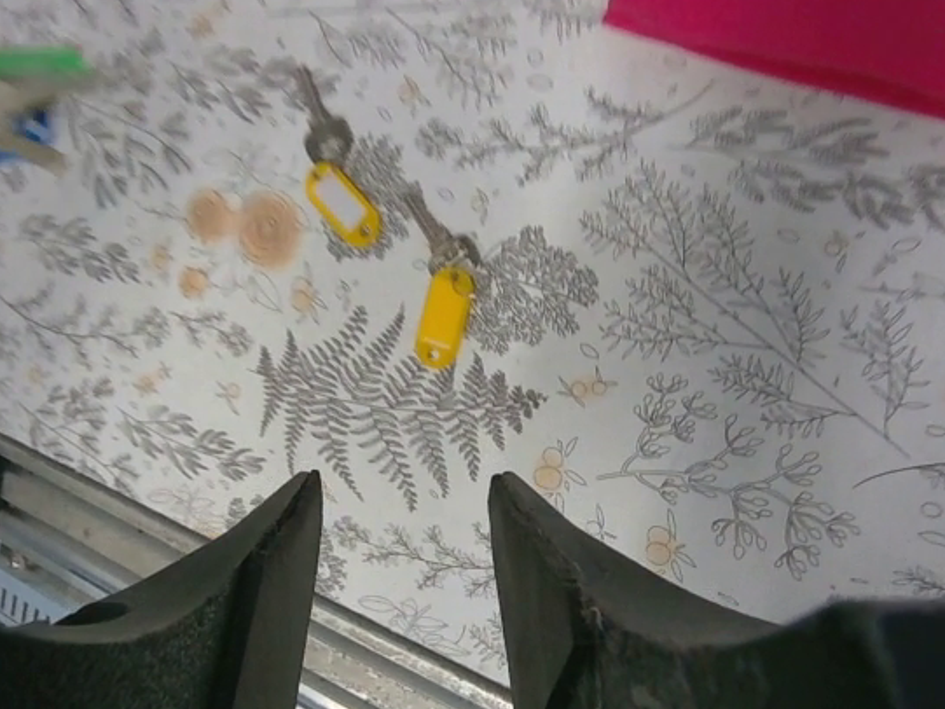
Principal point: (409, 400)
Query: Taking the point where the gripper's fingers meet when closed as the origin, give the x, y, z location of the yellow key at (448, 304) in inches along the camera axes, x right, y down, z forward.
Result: (0.7, -2.5, 6.9)
